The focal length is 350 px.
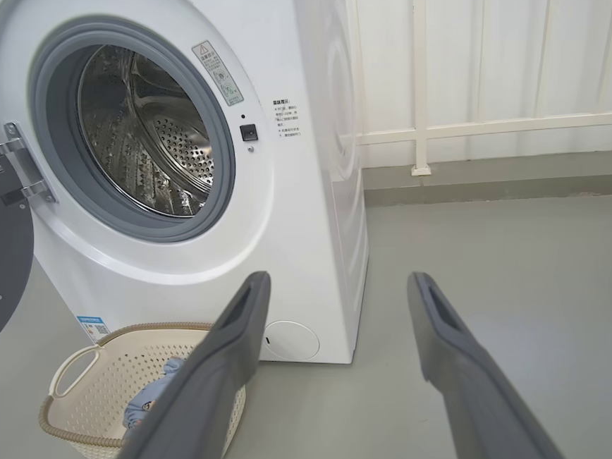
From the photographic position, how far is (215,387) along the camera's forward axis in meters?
0.07

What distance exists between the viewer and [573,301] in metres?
0.67

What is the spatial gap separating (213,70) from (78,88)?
10.97 inches

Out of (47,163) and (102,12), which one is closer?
(102,12)

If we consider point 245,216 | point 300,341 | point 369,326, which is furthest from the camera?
point 369,326

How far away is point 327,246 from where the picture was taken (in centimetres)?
51.0

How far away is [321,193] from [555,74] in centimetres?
101.8

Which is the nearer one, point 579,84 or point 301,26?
point 301,26

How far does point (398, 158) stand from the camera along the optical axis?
1273 millimetres

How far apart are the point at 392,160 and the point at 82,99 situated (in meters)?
0.98

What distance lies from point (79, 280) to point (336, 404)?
519 millimetres

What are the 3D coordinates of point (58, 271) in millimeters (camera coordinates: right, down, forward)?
(-461, 77, 668)

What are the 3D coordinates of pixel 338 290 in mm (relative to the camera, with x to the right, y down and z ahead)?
(49, 95, 549)

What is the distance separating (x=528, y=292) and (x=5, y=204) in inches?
37.71

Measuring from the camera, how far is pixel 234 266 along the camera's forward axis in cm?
56.9

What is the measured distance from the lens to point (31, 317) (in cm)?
100.3

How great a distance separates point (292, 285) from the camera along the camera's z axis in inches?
22.17

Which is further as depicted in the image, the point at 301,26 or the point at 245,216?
the point at 245,216

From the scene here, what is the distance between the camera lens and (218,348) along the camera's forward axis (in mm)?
78

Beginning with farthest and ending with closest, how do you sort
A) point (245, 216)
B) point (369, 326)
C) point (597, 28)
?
point (597, 28), point (369, 326), point (245, 216)

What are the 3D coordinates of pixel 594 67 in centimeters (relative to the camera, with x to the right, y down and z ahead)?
(86.7, -48.9, 97.9)

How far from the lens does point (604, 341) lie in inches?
22.82

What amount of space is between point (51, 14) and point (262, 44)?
282mm
